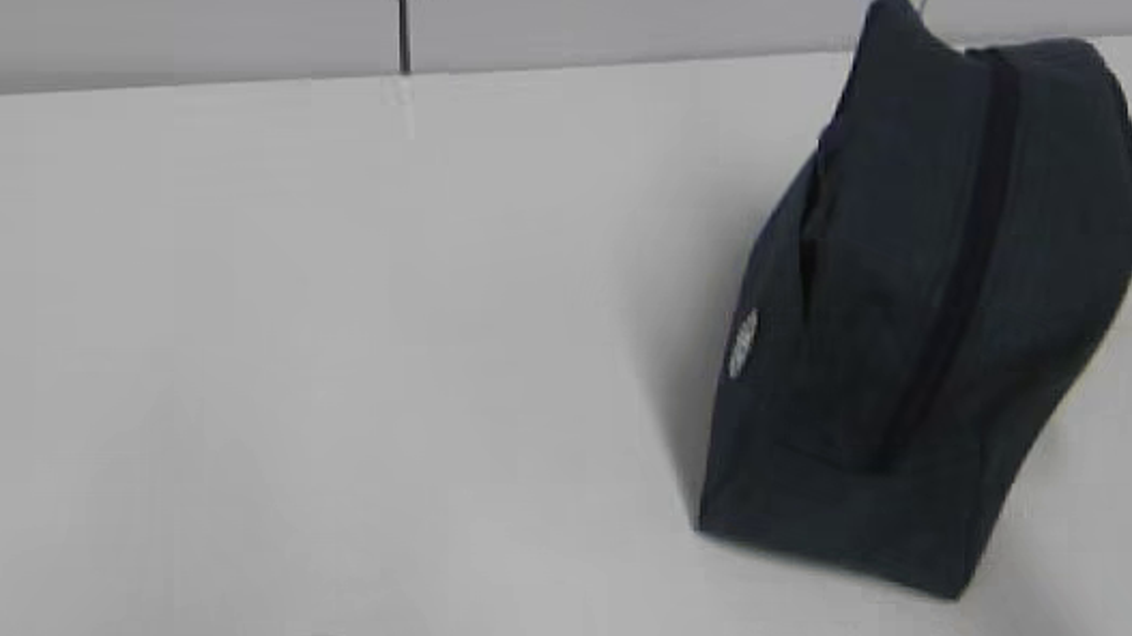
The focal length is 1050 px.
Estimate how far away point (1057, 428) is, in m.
0.529
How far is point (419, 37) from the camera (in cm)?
72.3
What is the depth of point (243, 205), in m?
0.611
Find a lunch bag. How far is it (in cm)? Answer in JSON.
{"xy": [933, 310], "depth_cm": 34.6}
